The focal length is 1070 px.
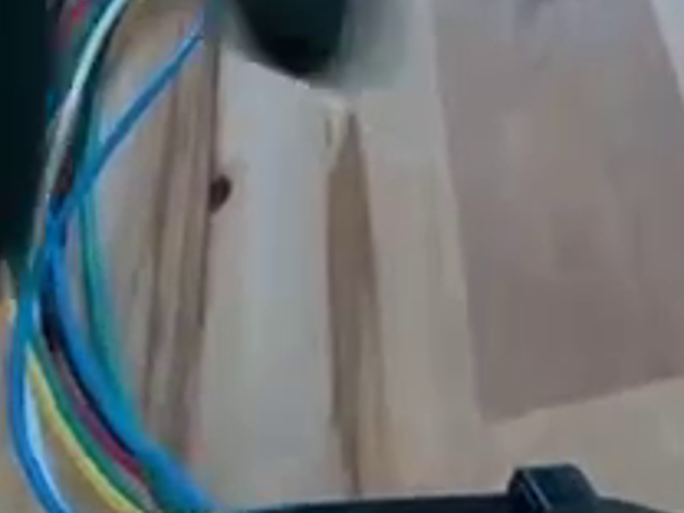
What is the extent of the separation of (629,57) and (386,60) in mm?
54

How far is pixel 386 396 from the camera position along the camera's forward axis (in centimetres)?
17.7

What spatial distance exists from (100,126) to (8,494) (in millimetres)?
98

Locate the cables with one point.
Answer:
(93, 399)

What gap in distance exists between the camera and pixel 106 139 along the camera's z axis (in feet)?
0.847

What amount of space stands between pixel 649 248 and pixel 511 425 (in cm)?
3.8

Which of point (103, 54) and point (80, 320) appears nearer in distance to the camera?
point (80, 320)

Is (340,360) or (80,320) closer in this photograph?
(340,360)

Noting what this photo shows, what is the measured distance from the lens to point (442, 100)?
0.218 metres

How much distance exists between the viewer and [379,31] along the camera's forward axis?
241 millimetres

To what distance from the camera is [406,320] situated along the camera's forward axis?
18.6 cm

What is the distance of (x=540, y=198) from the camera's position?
0.623 feet

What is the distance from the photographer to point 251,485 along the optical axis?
0.177 meters

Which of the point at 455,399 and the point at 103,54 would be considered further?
the point at 103,54

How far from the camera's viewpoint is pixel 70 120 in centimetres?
27.1

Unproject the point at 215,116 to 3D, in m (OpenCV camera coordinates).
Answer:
(-0.028, -0.031, 0.246)

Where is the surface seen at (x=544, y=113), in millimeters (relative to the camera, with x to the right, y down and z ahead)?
(39, -27, 203)

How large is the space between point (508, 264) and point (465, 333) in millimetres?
15
